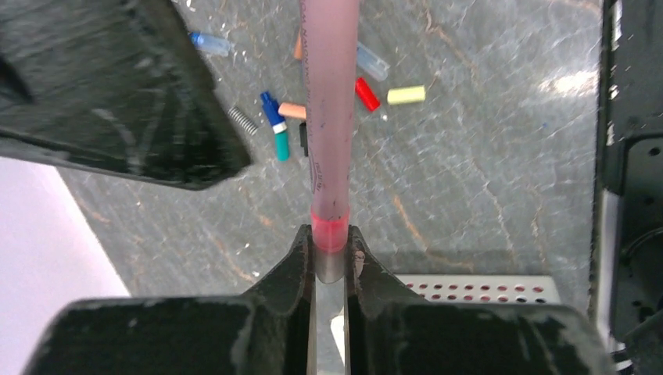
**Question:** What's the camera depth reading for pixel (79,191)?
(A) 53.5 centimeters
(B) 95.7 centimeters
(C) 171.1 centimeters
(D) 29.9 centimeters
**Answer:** (A) 53.5 centimeters

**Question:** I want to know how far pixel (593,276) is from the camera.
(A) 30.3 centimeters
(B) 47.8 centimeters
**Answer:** (A) 30.3 centimeters

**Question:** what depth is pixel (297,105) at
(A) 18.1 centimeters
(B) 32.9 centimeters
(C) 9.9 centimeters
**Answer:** (B) 32.9 centimeters

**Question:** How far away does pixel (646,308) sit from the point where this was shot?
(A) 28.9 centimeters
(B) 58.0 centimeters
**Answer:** (A) 28.9 centimeters

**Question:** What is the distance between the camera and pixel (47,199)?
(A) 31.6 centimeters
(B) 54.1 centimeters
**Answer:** (B) 54.1 centimeters

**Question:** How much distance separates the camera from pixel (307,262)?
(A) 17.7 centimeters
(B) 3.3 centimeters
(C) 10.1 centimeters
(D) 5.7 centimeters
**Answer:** (C) 10.1 centimeters

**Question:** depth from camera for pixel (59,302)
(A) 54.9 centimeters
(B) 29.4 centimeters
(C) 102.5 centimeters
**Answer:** (A) 54.9 centimeters

